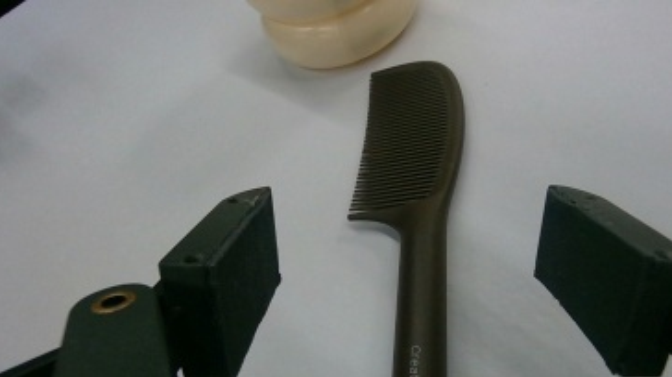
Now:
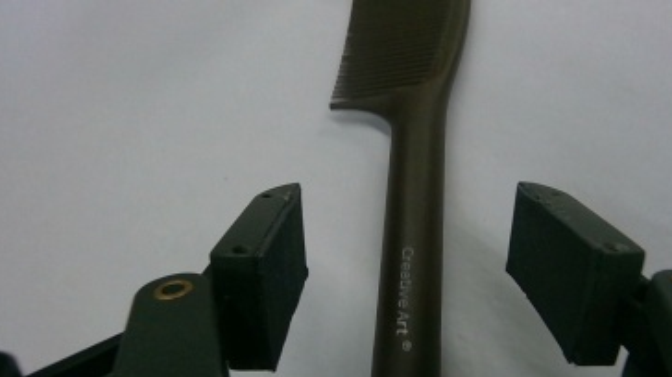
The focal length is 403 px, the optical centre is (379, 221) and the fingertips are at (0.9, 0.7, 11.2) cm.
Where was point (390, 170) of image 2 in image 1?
[400, 274]
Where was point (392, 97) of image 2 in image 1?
[401, 209]
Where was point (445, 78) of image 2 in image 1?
[445, 193]
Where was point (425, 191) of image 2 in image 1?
[430, 293]
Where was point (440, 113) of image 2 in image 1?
[441, 223]
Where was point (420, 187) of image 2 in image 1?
[425, 290]
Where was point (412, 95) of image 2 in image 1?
[418, 208]
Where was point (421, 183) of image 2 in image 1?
[427, 286]
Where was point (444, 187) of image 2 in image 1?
[447, 289]
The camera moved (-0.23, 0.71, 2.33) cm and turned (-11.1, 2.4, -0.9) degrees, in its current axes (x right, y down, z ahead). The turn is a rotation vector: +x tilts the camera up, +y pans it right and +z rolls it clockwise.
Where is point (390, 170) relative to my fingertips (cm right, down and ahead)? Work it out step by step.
In image 1: (400, 274)
Lens distortion: small
With the camera's turn undone = (400, 274) rotated by (11.1, -2.4, 0.9) degrees = (383, 196)
Parallax in y = 196 - 170 = 26 px
Pixels from centre = 196 - 221 = -25 px
Depth = (focal length · move down - pixels from centre · move ahead) / parallax = (403 · 0.71 - (-25) · 2.33) / 26 = (286.13 - (-58.25)) / 26 = 344.38 / 26 = 13.2 cm
Right of the camera = (x - centre x) · depth / focal length = (390 - 379) · 13.2 / 403 = 0.4 cm
Down from the camera = (y - centre y) · depth / focal length = (170 - 221) · 13.2 / 403 = -1.7 cm
Offset = (right, down, depth) - fingertips = (0.4, -1.7, 13.2) - (0.9, 0.7, 11.2) = (-0.5, -2.4, 2.0) cm
Between the fingers? no
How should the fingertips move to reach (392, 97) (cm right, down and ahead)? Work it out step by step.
In image 1: (401, 209)
Lens distortion: small
With the camera's turn undone = (401, 209) rotated by (11.1, -2.4, 0.9) degrees = (385, 130)
Parallax in y = 130 - 97 = 33 px
Pixels from centre = 130 - 221 = -91 px
Depth = (focal length · move down - pixels from centre · move ahead) / parallax = (403 · 0.71 - (-91) · 2.33) / 33 = (286.13 - (-212.03)) / 33 = 498.16 / 33 = 15.1 cm
Right of the camera = (x - centre x) · depth / focal length = (392 - 379) · 15.1 / 403 = 0.5 cm
Down from the camera = (y - centre y) · depth / focal length = (97 - 221) · 15.1 / 403 = -4.6 cm
Offset = (right, down, depth) - fingertips = (0.5, -4.6, 15.1) - (0.9, 0.7, 11.2) = (-0.4, -5.3, 3.9) cm
Between the fingers? no
